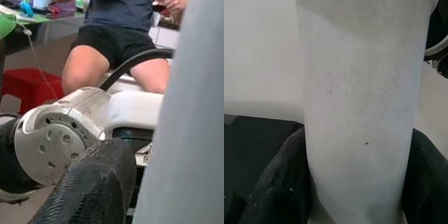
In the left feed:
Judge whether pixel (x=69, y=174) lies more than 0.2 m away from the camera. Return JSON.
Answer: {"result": false}
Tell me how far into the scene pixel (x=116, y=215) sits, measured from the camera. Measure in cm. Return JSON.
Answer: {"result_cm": 7.7}
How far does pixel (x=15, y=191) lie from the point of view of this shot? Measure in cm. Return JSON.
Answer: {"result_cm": 31.2}
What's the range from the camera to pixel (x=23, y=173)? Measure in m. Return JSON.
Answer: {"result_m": 0.297}
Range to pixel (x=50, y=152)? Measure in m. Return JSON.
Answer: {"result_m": 0.271}
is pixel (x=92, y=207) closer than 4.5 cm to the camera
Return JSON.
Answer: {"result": false}
